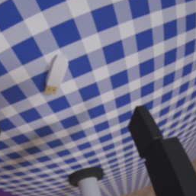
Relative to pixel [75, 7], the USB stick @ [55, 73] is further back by 1.1 inches.
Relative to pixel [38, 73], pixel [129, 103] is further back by 3.2 inches.
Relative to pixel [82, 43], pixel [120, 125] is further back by 4.7 inches.
